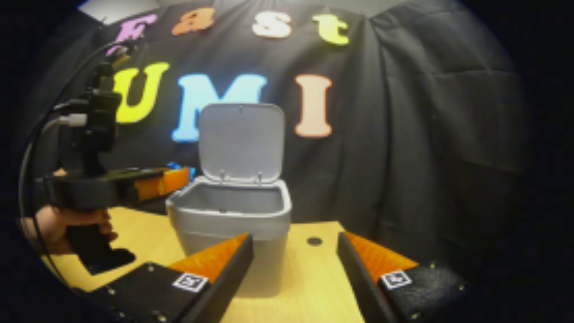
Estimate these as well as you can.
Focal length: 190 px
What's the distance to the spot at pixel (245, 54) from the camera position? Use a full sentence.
Along the camera's viewing axis, the spot at pixel (245, 54) is 590 millimetres out.
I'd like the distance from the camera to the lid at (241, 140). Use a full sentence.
The distance from the camera to the lid at (241, 140) is 382 millimetres.
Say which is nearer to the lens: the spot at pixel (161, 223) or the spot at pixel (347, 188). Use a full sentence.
The spot at pixel (161, 223) and the spot at pixel (347, 188) differ in depth, and the closer of them is the spot at pixel (161, 223).
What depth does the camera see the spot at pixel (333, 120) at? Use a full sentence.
From where the picture was taken, the spot at pixel (333, 120) is about 699 millimetres away.
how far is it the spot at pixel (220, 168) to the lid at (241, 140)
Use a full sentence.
The distance separating the spot at pixel (220, 168) and the lid at (241, 140) is roughly 88 millimetres.
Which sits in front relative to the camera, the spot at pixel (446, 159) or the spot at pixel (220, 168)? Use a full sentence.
Between the spot at pixel (446, 159) and the spot at pixel (220, 168), the lens is nearest to the spot at pixel (220, 168).
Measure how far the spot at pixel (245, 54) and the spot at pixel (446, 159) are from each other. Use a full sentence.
The segment joining the spot at pixel (245, 54) and the spot at pixel (446, 159) has a length of 940 millimetres.
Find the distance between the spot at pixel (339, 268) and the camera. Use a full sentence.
Measured from the camera, the spot at pixel (339, 268) is 401 millimetres away.
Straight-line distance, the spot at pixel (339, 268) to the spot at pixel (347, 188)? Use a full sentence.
Between the spot at pixel (339, 268) and the spot at pixel (347, 188), the distance is 406 millimetres.
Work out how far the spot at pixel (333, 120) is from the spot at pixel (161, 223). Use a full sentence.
The straight-line distance between the spot at pixel (333, 120) and the spot at pixel (161, 223) is 812 millimetres.
